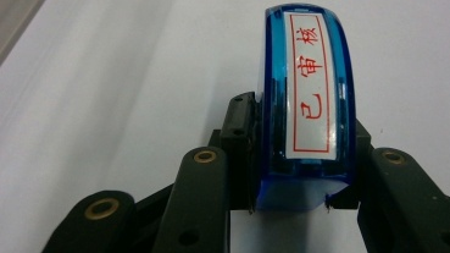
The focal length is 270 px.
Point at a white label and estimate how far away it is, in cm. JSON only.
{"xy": [312, 86], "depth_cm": 5.0}
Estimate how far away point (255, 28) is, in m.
0.138
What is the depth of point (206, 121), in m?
0.113
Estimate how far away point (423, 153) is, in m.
0.114
